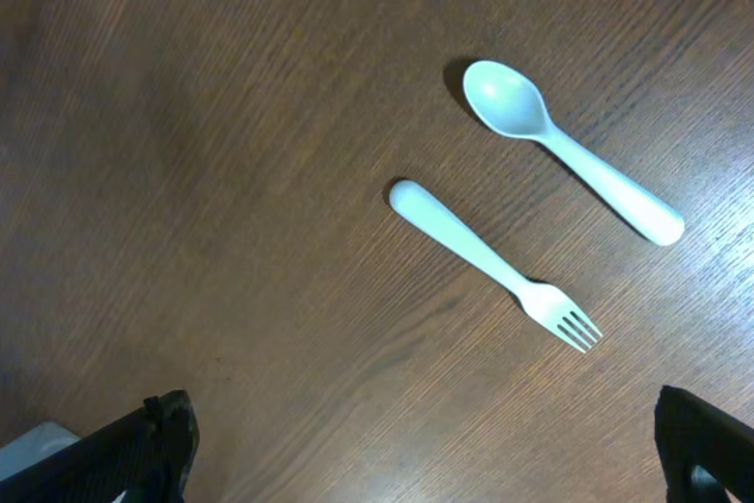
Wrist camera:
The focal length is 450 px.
Input: What vertical correction in the tool frame aligns the tool tip with the spoon near <503, 92>? Round it.
Output: Up: 0.05m.
Input: distance left right from fingers to the spoon near <503, 92>? Round it.
Output: Right: 0.05m.
Input: Based on this wrist cam shot, is the white fork near <546, 302> left of where the TCP is now? Write 1 for yes and 0 for no.
Output: 0
Input: How far from the camera would you say the spoon near <503, 92> is? Round it.
Output: Approx. 0.26m.
Input: How far in front of the tool tip does the white fork near <546, 302> sit along the approach axis, ignoring sideways offset? Round it.
Output: Approx. 0.18m.
